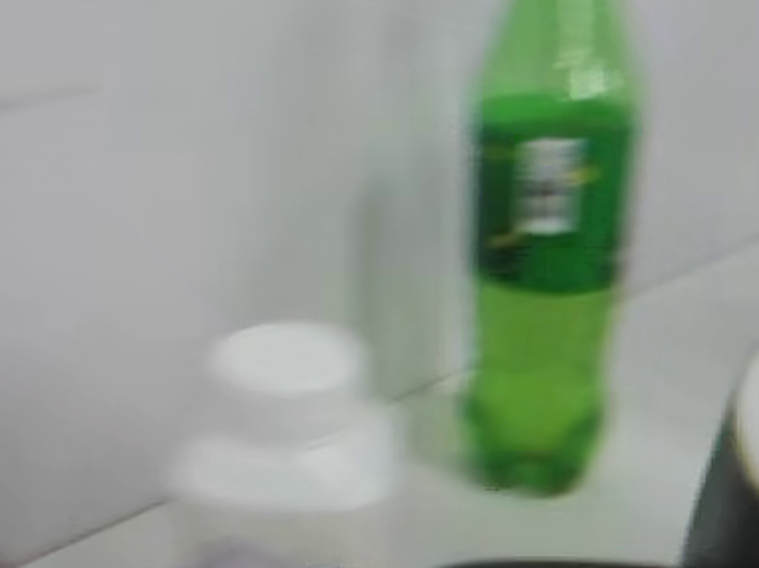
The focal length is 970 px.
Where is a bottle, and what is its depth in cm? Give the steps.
Pixel: (557, 130)
Edges: (476, 207), (623, 224)
Size in the image = √((623 − 476)² + (224 − 207)²) = 148 px
Actual size ≈ 5.3 cm
Depth = focal length × actual size ÷ size in the image = 970 × 5.3 ÷ 148 = 34.7 cm
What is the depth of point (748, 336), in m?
0.54
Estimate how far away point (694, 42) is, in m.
0.54
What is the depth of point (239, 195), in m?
0.37
